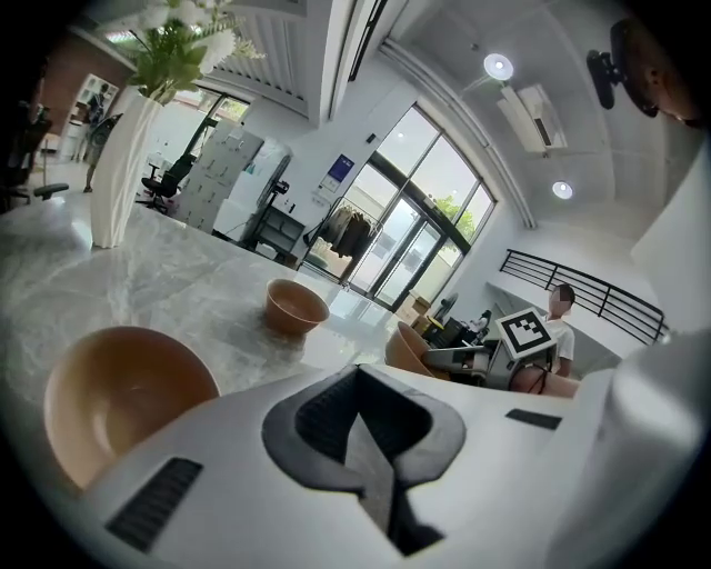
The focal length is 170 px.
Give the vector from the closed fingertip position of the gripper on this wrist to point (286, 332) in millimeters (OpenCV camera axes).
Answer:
(-117, 24, 138)

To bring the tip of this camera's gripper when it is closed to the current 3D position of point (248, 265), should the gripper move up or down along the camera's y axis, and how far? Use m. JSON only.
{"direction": "up", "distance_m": 0.098}

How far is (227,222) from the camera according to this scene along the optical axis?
2.11m

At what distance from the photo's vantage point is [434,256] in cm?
402.4

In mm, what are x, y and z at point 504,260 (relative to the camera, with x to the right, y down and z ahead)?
(4677, -720, 4206)

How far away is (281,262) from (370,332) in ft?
8.81

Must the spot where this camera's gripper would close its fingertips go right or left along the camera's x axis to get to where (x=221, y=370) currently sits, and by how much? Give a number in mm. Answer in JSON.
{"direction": "left", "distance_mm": 148}

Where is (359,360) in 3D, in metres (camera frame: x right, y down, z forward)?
(0.008, 0.151, 0.312)

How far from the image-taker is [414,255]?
3.94 m

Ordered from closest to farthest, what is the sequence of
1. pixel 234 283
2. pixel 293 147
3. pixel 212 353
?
1. pixel 212 353
2. pixel 234 283
3. pixel 293 147

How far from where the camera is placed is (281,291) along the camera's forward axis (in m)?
0.30

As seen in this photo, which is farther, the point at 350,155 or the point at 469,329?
the point at 469,329

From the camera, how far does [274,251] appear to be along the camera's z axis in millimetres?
2606

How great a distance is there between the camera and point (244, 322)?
217mm

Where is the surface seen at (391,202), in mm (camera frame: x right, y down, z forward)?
(773, -1721, 3327)

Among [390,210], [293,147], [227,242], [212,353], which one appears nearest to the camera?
[212,353]

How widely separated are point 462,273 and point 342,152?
13.003 feet

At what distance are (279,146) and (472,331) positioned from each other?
5.59 meters

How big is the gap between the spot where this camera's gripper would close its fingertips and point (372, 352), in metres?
0.28

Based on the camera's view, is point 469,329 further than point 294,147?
Yes

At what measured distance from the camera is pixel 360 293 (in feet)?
12.98

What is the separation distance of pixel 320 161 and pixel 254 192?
1246mm

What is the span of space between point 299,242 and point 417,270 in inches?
113.01

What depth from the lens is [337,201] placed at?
112.67 inches

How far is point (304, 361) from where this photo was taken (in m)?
0.23

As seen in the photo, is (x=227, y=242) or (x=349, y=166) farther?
(x=349, y=166)

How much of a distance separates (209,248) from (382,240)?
11.772 ft
